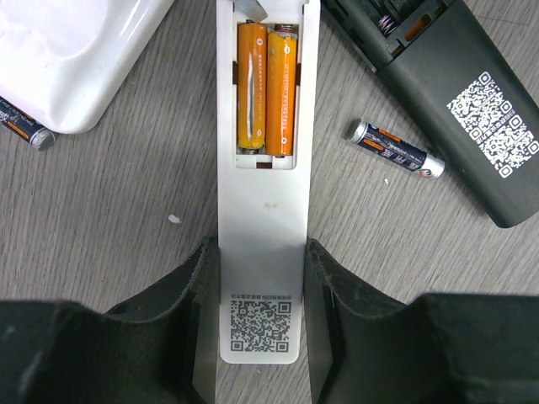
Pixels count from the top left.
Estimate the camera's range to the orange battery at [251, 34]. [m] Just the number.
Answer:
0.111
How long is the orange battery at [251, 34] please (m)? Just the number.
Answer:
0.044
